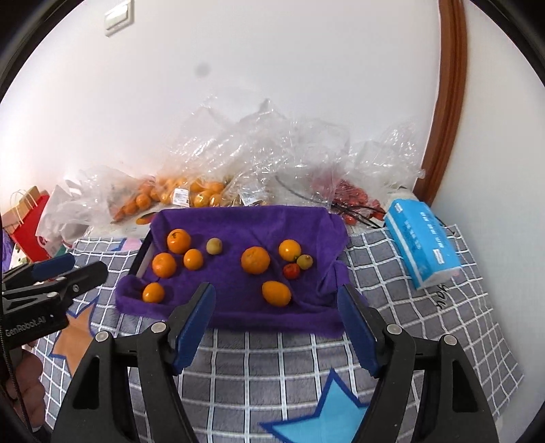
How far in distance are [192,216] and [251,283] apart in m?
0.18

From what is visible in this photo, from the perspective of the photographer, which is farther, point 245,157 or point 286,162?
point 245,157

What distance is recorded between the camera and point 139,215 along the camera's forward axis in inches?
16.66

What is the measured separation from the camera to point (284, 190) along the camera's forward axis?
389mm

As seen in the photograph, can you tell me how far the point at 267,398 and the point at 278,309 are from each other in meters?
0.12

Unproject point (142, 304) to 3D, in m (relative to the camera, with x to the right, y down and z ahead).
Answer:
(-0.186, 0.101, 0.236)

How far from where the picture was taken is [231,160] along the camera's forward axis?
40.6 cm

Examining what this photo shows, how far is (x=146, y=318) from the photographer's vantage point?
252 millimetres

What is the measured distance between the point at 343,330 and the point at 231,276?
17.8 centimetres

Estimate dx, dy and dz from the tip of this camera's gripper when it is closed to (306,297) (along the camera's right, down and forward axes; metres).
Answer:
(0.040, 0.053, 0.148)

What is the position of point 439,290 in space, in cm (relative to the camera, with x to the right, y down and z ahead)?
(27.7, 9.9, 26.8)

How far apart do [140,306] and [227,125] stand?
35.4 centimetres

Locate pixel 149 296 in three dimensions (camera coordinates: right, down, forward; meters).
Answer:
(-0.182, 0.092, 0.251)

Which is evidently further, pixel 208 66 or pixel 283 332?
pixel 208 66

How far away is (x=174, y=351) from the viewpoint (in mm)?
62

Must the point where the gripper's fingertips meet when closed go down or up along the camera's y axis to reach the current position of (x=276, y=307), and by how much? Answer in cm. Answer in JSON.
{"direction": "down", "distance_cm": 6.5}

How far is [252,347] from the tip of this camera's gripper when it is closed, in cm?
15.6

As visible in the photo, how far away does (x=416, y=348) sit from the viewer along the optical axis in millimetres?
61

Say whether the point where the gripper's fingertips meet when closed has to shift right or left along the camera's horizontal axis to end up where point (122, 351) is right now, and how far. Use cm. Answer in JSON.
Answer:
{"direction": "left", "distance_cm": 6.3}

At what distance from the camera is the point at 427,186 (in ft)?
1.60

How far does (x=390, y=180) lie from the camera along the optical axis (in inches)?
16.83

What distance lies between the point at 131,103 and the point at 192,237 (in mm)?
377

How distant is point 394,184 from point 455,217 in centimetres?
20.5

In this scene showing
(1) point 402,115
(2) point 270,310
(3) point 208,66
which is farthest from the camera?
(1) point 402,115

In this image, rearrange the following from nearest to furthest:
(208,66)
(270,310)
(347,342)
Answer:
(347,342) → (270,310) → (208,66)

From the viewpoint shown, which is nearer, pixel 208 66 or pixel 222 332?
pixel 222 332

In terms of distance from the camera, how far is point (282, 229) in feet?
1.18
